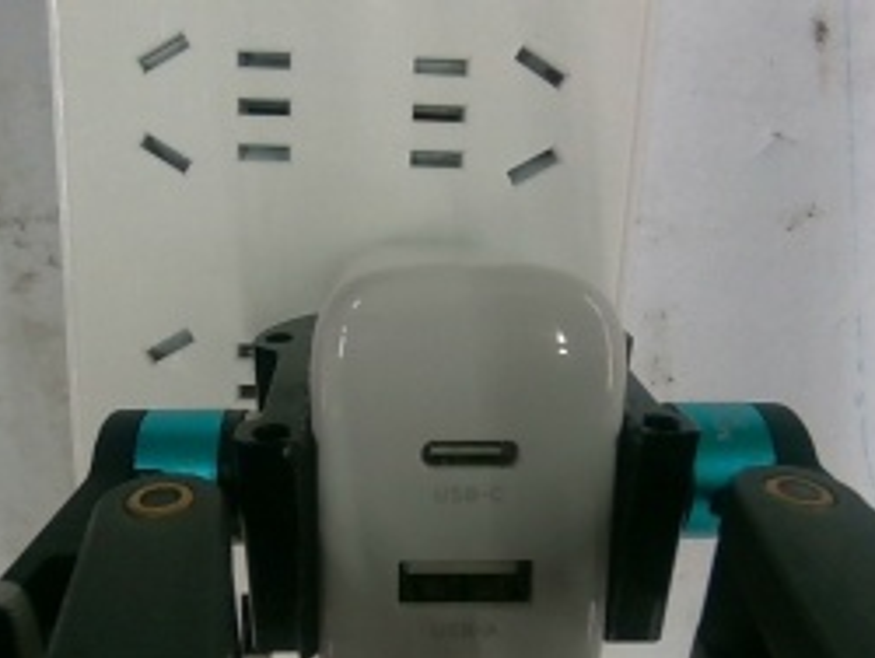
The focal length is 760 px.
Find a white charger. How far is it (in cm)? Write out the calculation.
Pixel: (470, 348)
Endpoints: (320, 500), (610, 500)
Size in the image = 610 - 320 = 290 px
True size: about 3.2 cm
Distance from the camera = focal length * true size / size in the image = 760 * 3.2 / 290 = 8.4 cm
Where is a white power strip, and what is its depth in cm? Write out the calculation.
Pixel: (295, 131)
Endpoints: (64, 236), (624, 236)
Size in the image = 624 - 64 = 560 px
True size: about 8.4 cm
Distance from the camera = focal length * true size / size in the image = 760 * 8.4 / 560 = 11.4 cm
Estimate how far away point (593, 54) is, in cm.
10.8
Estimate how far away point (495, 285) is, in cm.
8.0
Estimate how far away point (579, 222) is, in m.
0.113
